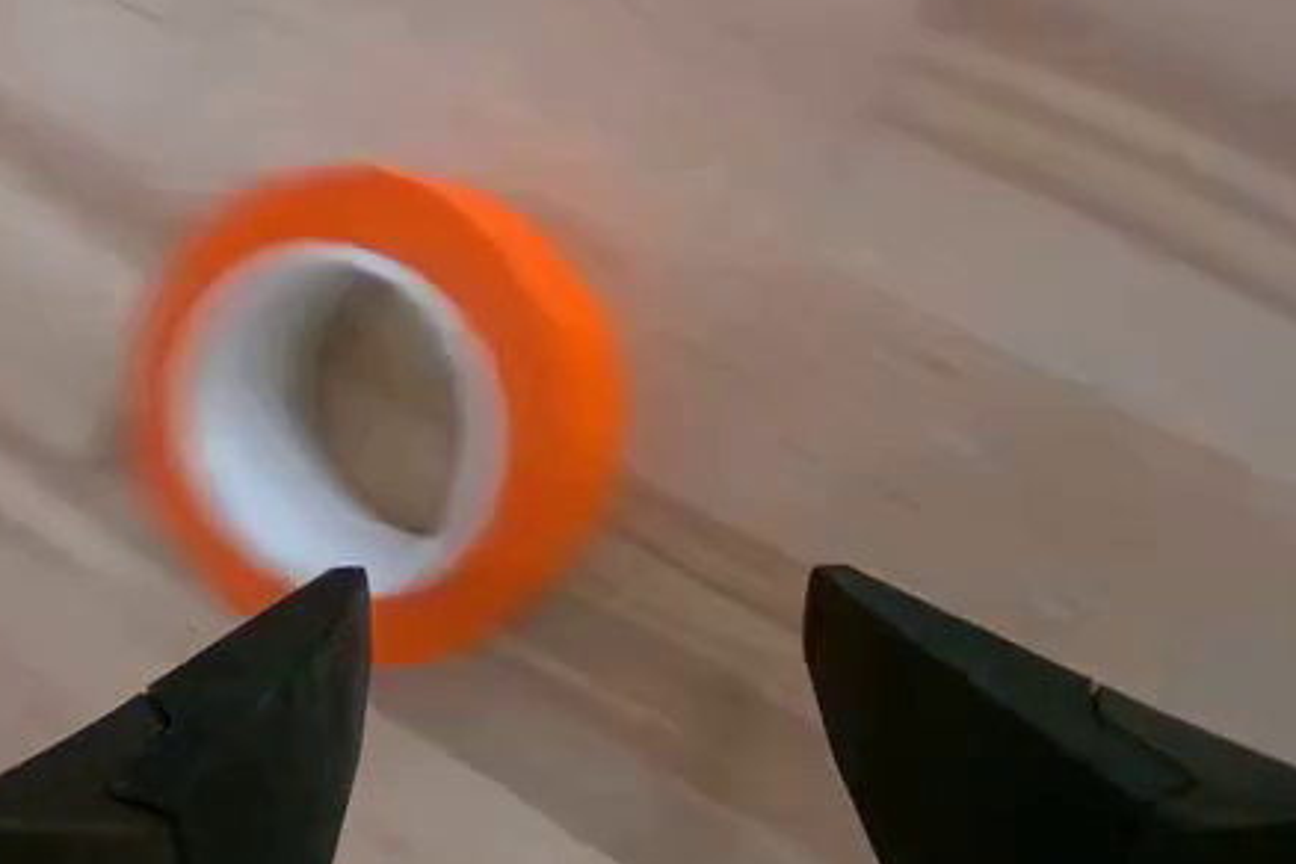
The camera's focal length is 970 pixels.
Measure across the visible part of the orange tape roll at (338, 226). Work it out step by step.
True size ≈ 6.6 cm
Opposite edges: (146, 320), (606, 494)
Apparent size = √((606 - 146)² + (494 - 320)²) = 492 px
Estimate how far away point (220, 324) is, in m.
0.126
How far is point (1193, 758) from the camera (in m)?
0.064
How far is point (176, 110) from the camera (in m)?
0.158
